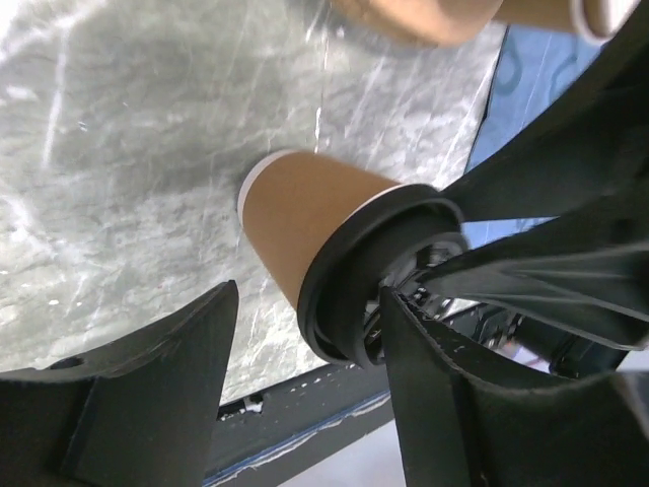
[request] What's the range from the camera to the cup @ (x=304, y=208)?
[reply] 17.1 cm or so.
[request] What's the camera's distance to the surface at (x=171, y=432)?
[reply] Estimated at 9.0 cm.
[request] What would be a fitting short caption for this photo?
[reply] Black gripper fingers reach around a brown paper cup with a black rim.
[request] camera to the surface at (x=560, y=421) distance pls
[reply] Looks like 4.3 cm.
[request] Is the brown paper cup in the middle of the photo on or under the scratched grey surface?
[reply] On
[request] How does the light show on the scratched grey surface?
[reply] It makes pale, shiny reflections on the surface, brightest toward the upper left.
